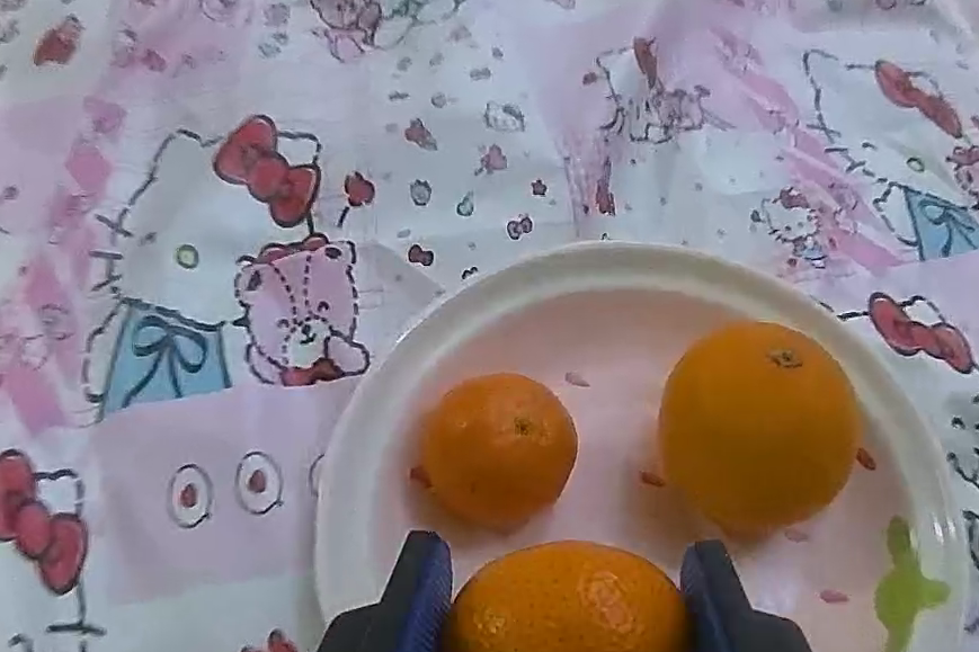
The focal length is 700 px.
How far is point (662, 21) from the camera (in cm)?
30.1
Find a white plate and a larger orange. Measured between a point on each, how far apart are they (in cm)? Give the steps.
White plate: pixel (599, 321), depth ≈ 23.4 cm
Larger orange: pixel (762, 422), depth ≈ 18.5 cm
Offset in the image plane ≈ 5.3 cm
Depth offset = 23.4 - 18.5 = 4.9 cm
Straight-line distance = sqrt(offset in the image plane^2 + depth offset^2) = sqrt(5.3^2 + 4.9^2) = 7.2 cm
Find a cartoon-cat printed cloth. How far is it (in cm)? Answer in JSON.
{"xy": [299, 41], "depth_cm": 29.2}
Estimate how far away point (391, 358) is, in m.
0.20
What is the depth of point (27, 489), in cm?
16.8
